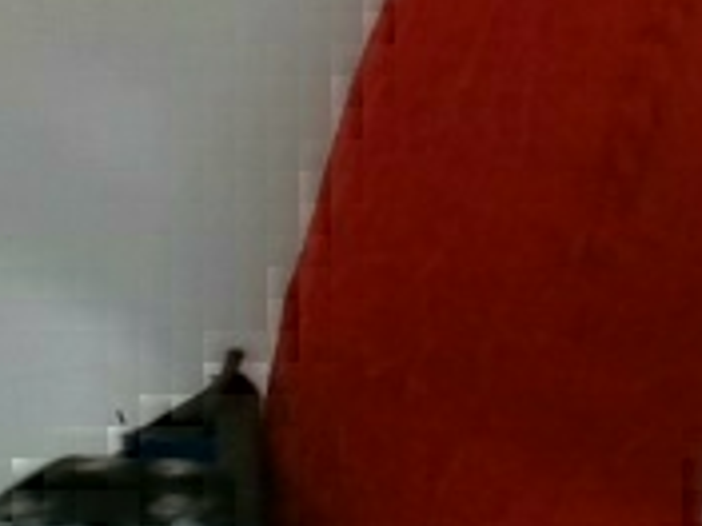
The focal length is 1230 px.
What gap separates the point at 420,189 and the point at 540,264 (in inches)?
0.69

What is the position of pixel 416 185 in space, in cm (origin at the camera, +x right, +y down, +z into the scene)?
(0.8, -1.0, 15.8)

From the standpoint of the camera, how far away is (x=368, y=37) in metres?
0.168

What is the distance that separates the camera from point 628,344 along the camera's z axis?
154 mm

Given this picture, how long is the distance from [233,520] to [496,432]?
1.83 inches

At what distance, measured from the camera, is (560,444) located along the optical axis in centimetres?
15.4

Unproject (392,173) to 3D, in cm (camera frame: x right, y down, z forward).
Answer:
(0.5, -1.2, 15.8)

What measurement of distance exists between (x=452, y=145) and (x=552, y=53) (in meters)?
0.017

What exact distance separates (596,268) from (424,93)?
0.031 meters

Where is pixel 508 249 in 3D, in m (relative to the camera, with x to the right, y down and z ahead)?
(0.020, -0.002, 0.155)

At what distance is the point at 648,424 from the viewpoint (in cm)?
15.4

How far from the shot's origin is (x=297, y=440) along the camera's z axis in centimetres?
15.6

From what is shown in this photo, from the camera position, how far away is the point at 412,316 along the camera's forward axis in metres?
0.156

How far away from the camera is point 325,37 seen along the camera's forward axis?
0.565 feet

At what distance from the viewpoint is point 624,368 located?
154 mm

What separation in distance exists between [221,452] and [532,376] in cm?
4.3

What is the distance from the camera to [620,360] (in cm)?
15.4
